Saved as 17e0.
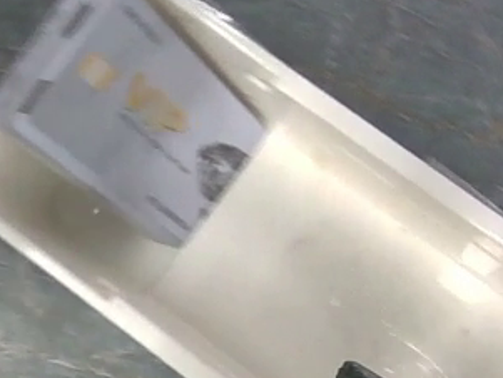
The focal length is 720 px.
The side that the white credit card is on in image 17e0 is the left.
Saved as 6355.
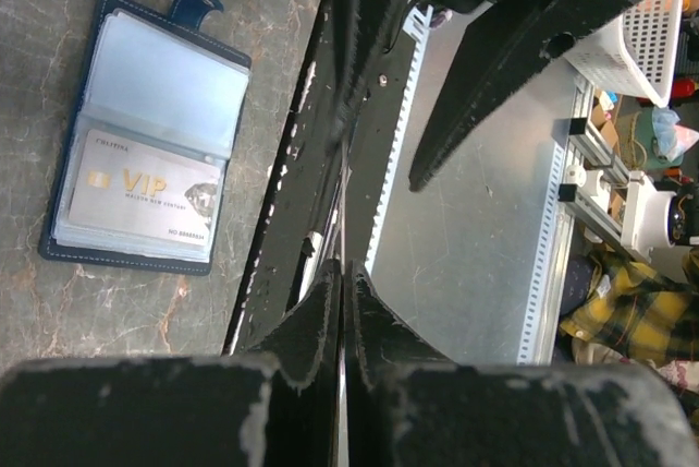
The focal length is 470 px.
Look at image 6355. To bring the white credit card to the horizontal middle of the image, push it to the right.
